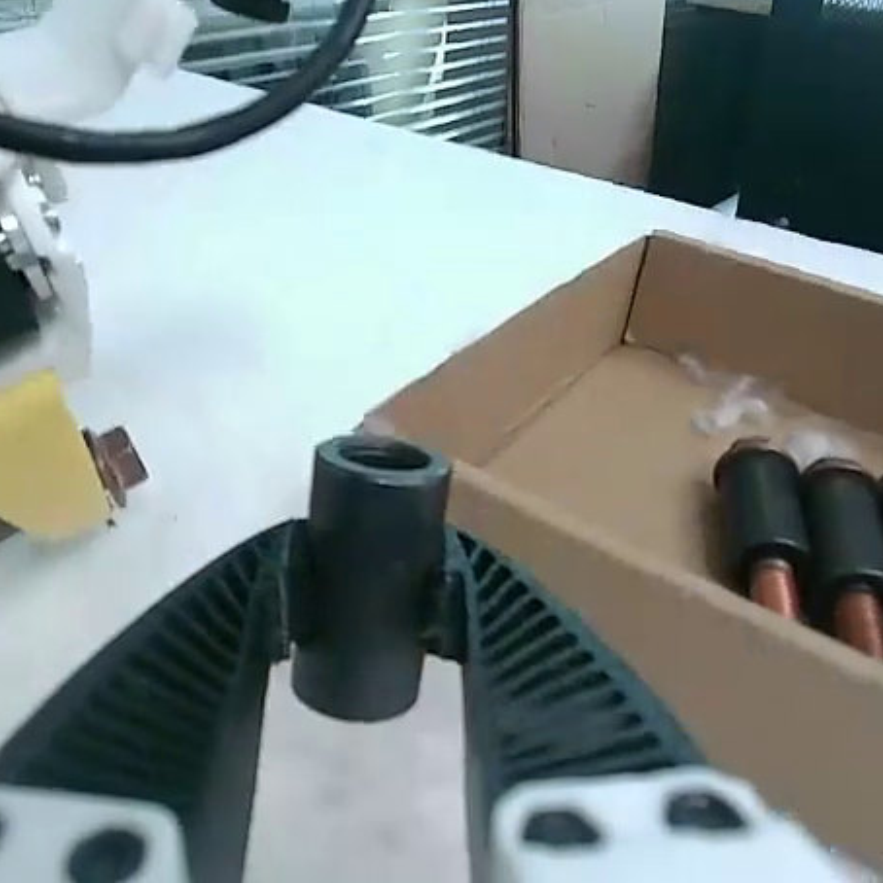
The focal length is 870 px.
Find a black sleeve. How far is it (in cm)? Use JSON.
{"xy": [366, 631], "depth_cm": 11.9}
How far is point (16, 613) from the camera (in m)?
0.196
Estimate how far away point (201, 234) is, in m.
0.405
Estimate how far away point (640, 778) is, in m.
0.080
